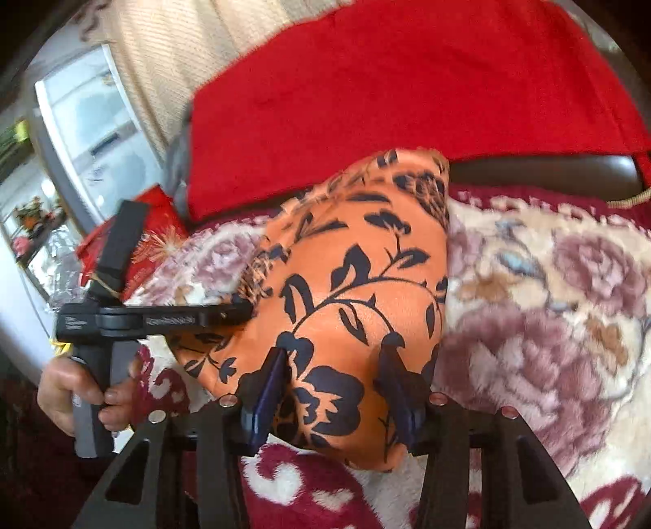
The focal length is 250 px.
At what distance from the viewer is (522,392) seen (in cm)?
11.0

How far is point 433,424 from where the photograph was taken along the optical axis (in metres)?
0.067

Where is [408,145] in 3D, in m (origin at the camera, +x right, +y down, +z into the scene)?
(0.131, -0.227, 0.354)

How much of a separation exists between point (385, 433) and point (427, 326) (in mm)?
58

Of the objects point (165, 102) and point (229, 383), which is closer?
point (229, 383)

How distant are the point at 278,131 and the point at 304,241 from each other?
1.431 ft

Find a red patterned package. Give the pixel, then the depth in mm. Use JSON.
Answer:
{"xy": [159, 228], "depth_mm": 533}

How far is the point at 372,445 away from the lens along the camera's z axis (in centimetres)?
9.4

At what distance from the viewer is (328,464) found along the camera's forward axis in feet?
0.409

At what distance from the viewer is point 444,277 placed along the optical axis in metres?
0.140

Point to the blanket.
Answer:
[549,305]

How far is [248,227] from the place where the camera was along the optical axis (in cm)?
41.9

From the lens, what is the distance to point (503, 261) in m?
0.177

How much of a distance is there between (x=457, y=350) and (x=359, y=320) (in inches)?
3.35

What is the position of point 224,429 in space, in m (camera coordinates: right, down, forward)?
(-0.032, 0.044, 0.062)

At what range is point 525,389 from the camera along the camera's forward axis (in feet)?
0.361

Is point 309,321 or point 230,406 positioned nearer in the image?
point 230,406

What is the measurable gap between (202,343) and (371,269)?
0.136 meters

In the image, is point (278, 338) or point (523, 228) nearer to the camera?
point (278, 338)
